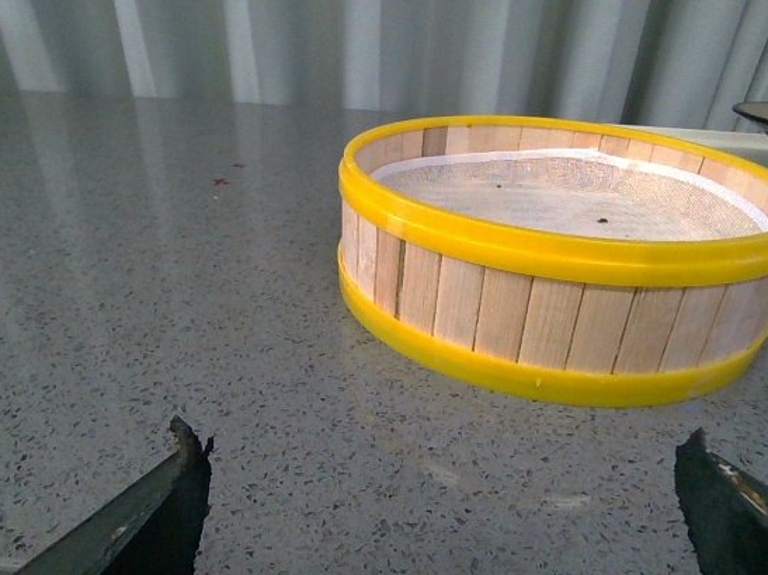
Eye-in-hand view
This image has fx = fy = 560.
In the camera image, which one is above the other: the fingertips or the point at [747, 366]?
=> the point at [747, 366]
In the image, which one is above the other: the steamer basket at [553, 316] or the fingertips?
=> the steamer basket at [553, 316]
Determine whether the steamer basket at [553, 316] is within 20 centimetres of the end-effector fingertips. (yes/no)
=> yes
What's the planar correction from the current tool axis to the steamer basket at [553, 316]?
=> right: 5.1 centimetres, then down: 2.2 centimetres
